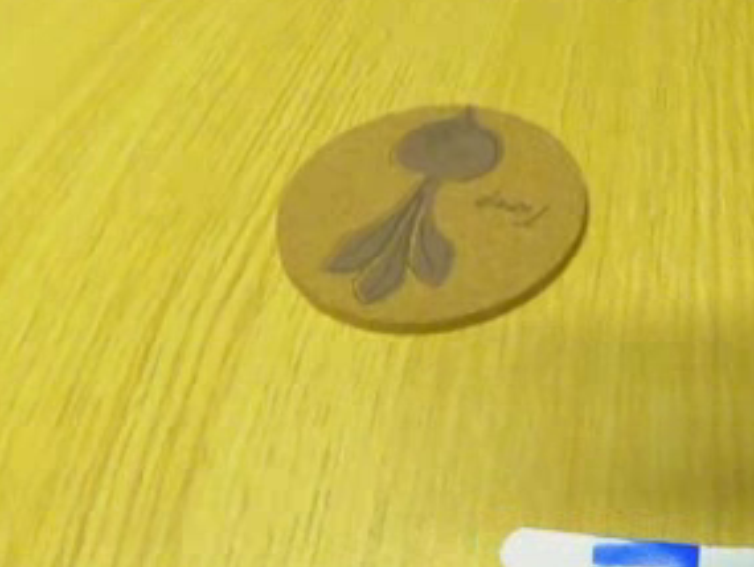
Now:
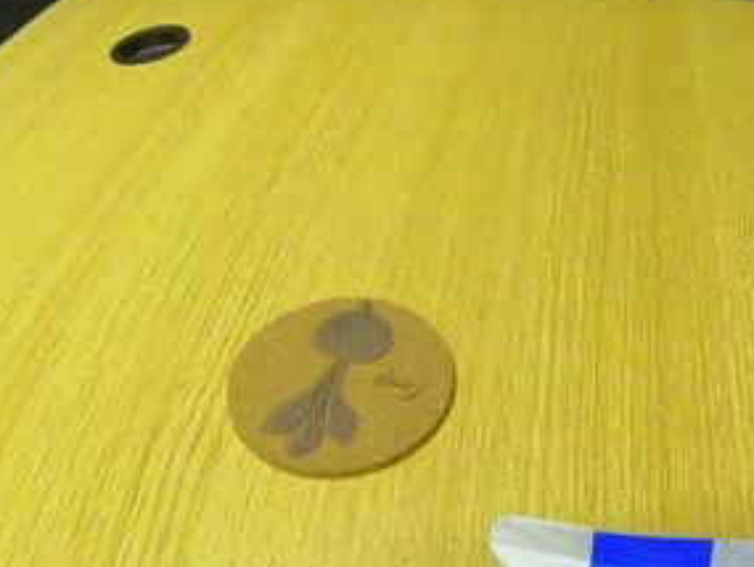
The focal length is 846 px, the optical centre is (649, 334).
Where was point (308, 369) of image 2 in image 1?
[387, 190]
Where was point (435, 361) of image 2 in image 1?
[560, 179]
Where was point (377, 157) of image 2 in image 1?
out of view
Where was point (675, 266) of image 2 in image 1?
out of view
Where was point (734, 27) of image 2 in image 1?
out of view
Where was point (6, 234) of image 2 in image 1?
[24, 70]
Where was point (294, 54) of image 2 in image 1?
out of view
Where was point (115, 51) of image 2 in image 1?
out of view
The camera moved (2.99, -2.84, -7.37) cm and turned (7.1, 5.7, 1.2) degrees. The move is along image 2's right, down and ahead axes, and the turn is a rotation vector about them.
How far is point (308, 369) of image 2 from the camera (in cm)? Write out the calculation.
Same point in image 1: (387, 190)
Lens distortion: too large to triangulate
Depth: about 28.3 cm
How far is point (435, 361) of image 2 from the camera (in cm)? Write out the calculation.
Same point in image 1: (560, 179)
Lens distortion: too large to triangulate
Depth: about 29.4 cm
